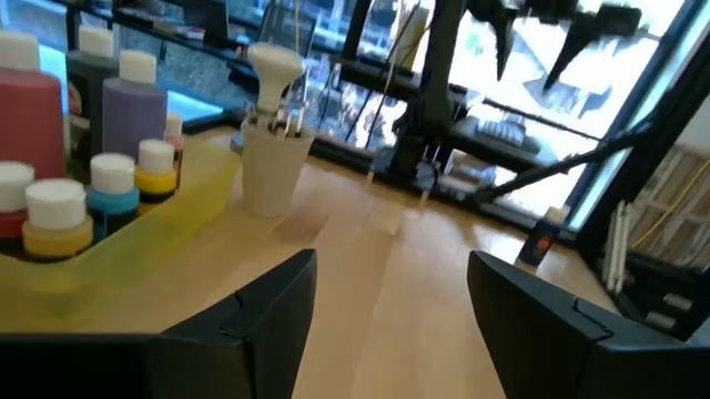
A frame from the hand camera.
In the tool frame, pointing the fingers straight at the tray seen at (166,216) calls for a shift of 0.17 m left and 0.06 m down.
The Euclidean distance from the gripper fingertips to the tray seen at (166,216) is 0.26 m.
